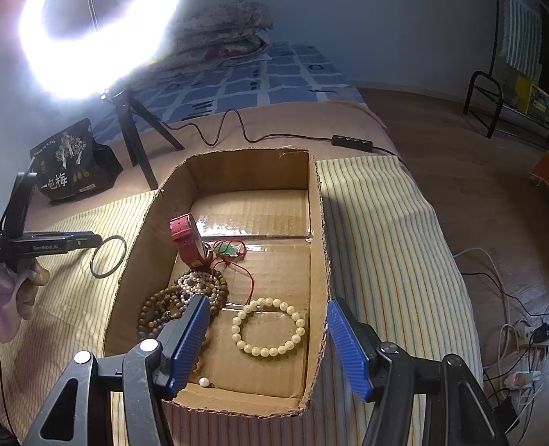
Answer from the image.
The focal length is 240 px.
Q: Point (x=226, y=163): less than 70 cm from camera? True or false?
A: true
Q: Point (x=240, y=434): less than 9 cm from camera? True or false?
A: false
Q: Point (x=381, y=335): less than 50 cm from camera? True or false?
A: true
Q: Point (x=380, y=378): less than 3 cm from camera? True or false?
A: false
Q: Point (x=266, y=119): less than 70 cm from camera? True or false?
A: true
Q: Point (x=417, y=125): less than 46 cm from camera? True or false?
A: false
